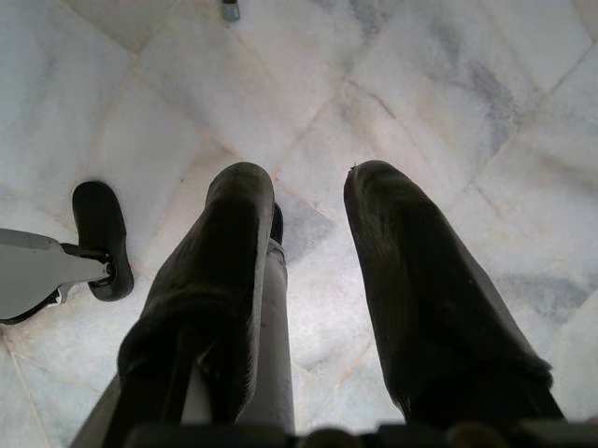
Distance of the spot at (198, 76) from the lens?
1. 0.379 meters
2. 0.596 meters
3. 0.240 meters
2. 0.596 meters
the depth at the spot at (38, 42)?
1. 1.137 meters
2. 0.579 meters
2. 0.579 meters
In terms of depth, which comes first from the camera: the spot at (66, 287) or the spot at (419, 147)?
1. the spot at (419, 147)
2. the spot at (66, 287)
2. the spot at (66, 287)
